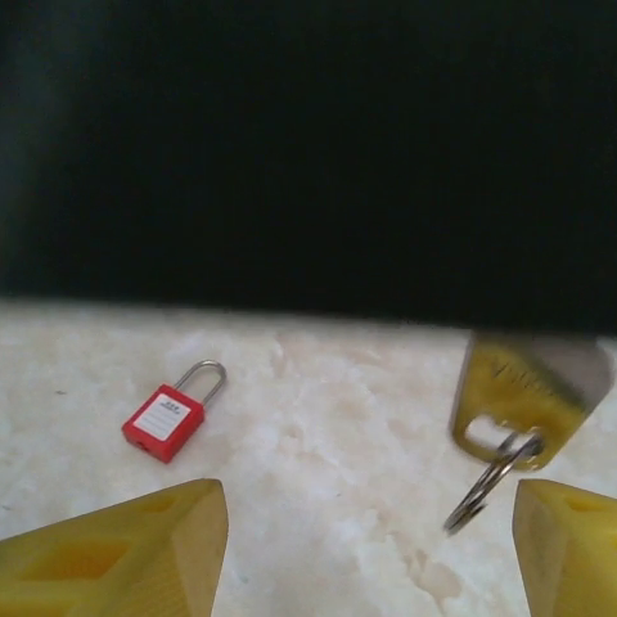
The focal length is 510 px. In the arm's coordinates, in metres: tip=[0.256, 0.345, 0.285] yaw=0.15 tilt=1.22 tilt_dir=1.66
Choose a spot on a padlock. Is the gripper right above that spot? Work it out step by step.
Padlock: pixel (160, 427)
Going straight down, the gripper lands: below the image
Gap right in the image ≈ -0.111 m
Gap up in the image ≈ 0.153 m
Image right, in the arm's axes = (cos(yaw), sin(yaw)) = (cos(0.15), sin(0.15)) = (0.989, 0.149)
Image up, in the arm's axes = (-sin(yaw), cos(yaw)) = (-0.149, 0.989)
Move = gap right · image right + gap up · image up = -0.111 · (0.989, 0.149) + 0.153 · (-0.149, 0.989) = (-0.133, 0.135) m
Goal = tip + move = (0.256, 0.345) + (-0.133, 0.135) = (0.123, 0.480) m
Length of the move = √((-0.133)² + 0.135²) = 0.190 m
Lined up (within 0.02 m)? 0.190 ≥ 0.02, so no
